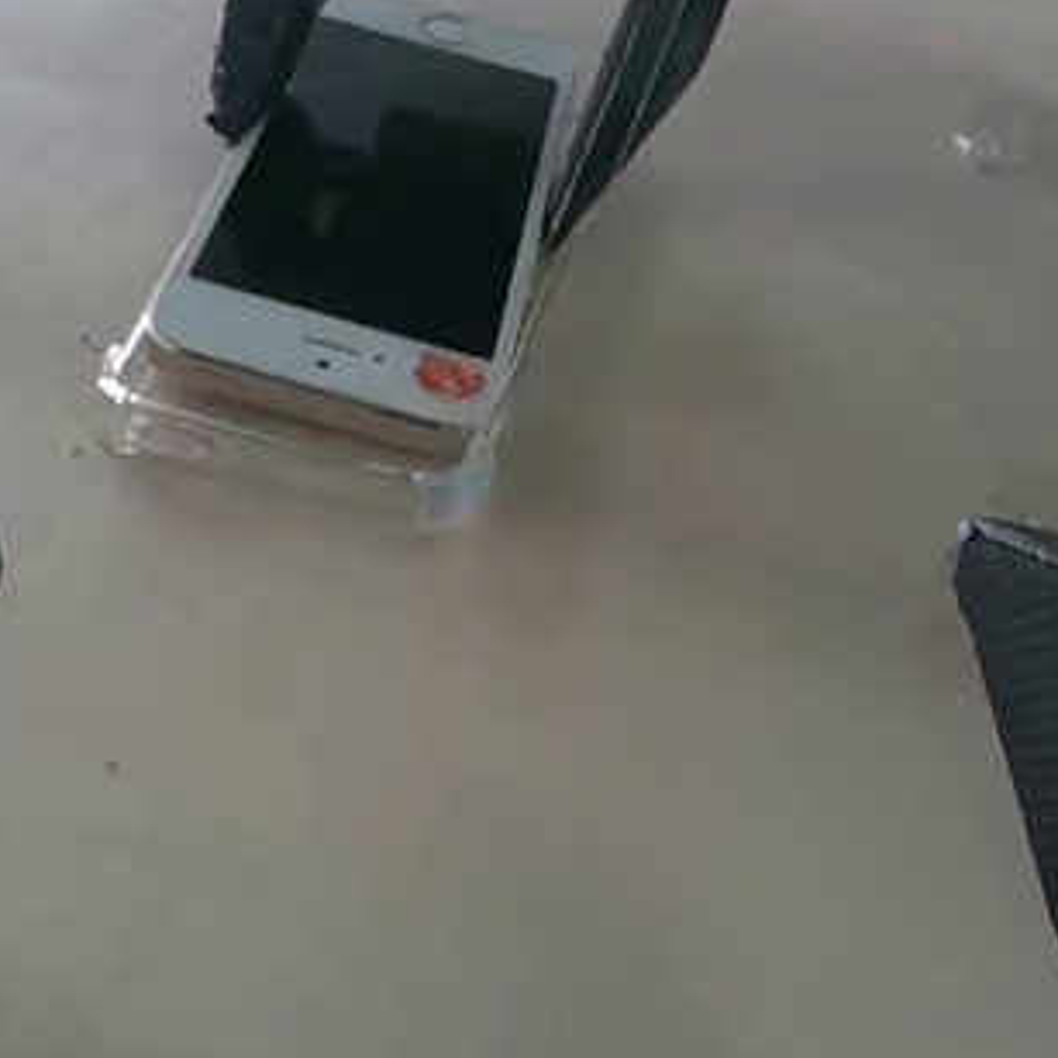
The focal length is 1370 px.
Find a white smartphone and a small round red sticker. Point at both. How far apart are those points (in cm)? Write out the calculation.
White smartphone: at (356, 263), depth ≈ 22.1 cm
Small round red sticker: at (456, 380), depth ≈ 20.5 cm
Gap in the image plane ≈ 2.5 cm
Depth gap = 22.1 − 20.5 = 1.6 cm
Distance = √(gap in the image plane² + depth gap²) = √(2.5² + 1.6²) = 3.0 cm
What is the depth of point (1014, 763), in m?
0.09
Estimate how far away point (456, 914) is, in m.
0.15
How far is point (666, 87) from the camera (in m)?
0.24
